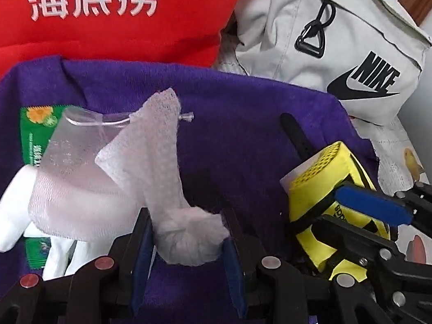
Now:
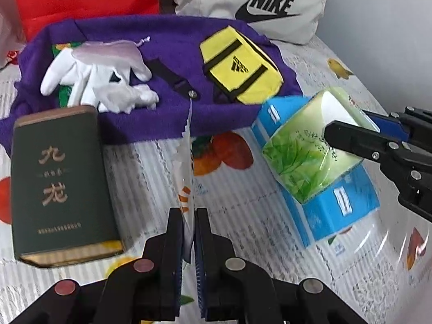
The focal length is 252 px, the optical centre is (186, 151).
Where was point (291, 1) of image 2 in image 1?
[396, 76]
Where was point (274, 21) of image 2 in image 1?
[370, 100]
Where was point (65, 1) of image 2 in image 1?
[46, 24]
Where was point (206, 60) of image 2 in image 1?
[300, 215]
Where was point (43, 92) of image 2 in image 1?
out of view
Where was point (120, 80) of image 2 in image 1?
hidden
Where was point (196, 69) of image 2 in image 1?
[268, 197]
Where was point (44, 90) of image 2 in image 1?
out of view
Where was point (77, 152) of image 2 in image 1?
out of view
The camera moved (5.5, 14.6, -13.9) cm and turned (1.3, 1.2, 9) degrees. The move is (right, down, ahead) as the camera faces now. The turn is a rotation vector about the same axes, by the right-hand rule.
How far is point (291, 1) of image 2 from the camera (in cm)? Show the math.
Same point in image 1: (396, 76)
Lens distortion: too large to triangulate
Depth by eye ≈ 38.0 cm
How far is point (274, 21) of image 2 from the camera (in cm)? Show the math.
Same point in image 1: (370, 100)
Lens distortion: too large to triangulate
Depth by eye ≈ 40.1 cm
